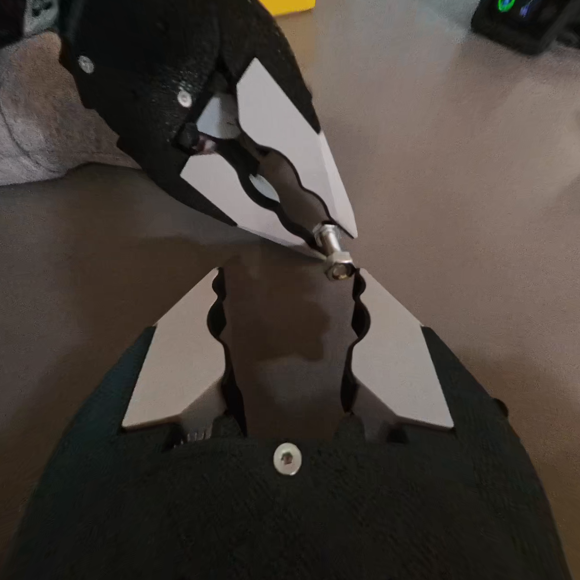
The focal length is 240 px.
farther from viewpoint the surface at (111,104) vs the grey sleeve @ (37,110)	grey sleeve @ (37,110)
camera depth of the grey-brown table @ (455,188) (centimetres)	19
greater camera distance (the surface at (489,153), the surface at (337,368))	surface at (489,153)
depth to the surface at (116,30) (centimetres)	10
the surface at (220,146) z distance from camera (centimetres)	13
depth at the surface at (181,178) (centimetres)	13
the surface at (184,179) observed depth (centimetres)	14
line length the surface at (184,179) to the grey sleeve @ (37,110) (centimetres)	11
